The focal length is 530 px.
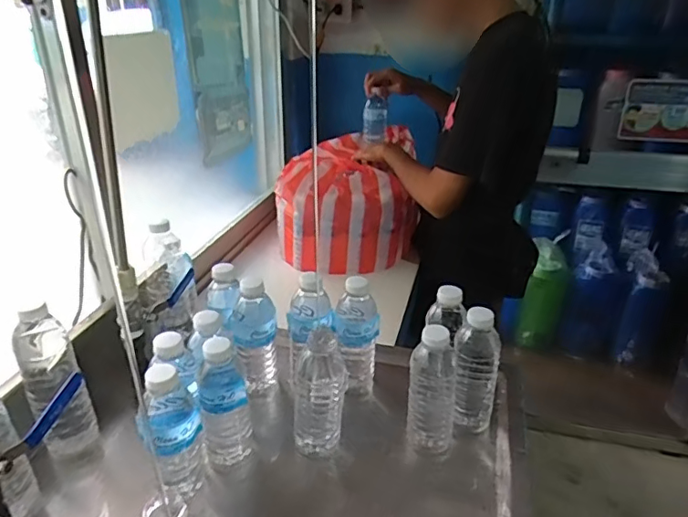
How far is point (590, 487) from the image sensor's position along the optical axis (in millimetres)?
1656

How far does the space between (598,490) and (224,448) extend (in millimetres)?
1478

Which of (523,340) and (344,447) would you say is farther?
(523,340)

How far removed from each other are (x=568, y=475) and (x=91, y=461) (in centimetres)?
149.2

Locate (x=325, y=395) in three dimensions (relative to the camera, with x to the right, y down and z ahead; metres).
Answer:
(-0.022, 0.165, 0.632)

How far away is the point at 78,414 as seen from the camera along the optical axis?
0.64 metres

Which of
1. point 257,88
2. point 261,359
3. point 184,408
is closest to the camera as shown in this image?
point 184,408

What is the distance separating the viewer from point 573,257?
2299mm

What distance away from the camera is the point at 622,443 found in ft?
6.00

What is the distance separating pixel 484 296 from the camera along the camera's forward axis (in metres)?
1.16

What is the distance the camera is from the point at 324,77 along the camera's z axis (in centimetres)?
141.6

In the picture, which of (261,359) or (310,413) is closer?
(310,413)

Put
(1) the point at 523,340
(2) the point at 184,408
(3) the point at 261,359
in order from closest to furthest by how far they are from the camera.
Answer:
(2) the point at 184,408, (3) the point at 261,359, (1) the point at 523,340

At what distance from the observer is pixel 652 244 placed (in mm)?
2252

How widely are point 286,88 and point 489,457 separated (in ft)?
3.48

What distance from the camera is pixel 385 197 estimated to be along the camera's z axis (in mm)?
1087

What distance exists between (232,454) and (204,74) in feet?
2.40

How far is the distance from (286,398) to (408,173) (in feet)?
1.68

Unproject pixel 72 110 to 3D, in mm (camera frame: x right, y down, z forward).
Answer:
(-389, -212, 755)

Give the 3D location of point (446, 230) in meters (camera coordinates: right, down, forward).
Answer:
(0.199, -0.054, 1.020)

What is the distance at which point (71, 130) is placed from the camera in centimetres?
75.6

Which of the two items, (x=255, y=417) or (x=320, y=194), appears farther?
(x=320, y=194)

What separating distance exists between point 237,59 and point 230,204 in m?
0.33
